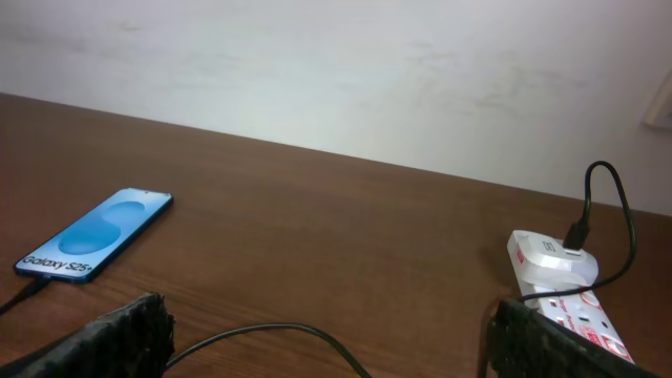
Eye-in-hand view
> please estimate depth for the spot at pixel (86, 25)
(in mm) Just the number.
642
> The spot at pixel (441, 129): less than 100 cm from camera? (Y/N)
Y
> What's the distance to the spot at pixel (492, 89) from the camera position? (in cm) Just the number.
54.0
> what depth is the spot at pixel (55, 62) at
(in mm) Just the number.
691
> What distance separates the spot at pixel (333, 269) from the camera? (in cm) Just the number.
36.7
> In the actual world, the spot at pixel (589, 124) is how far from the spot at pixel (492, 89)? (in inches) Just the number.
6.3
